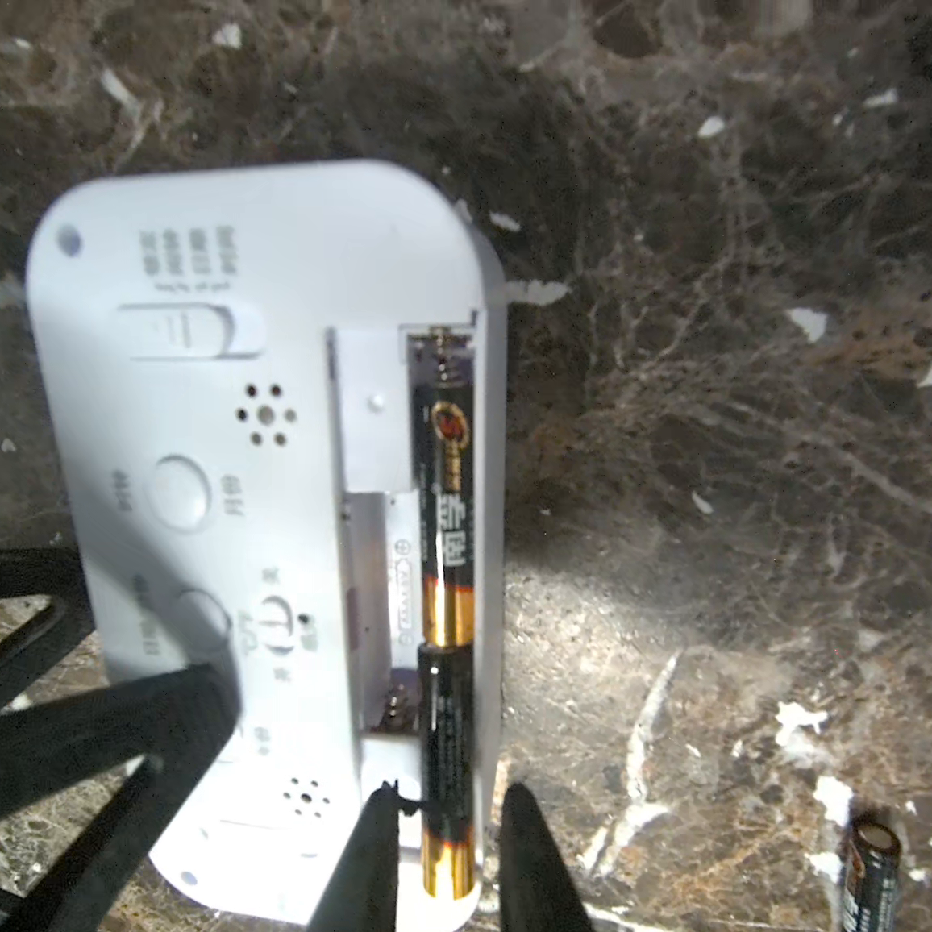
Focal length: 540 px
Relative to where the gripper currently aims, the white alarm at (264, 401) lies 2.9 centimetres to the left and 6.2 centimetres up.
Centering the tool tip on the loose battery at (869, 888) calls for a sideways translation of 10.4 centimetres to the right.
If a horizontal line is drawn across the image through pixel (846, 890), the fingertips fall above it.
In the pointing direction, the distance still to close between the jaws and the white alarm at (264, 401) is 2.0 centimetres.
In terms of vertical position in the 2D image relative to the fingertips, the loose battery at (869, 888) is further down.
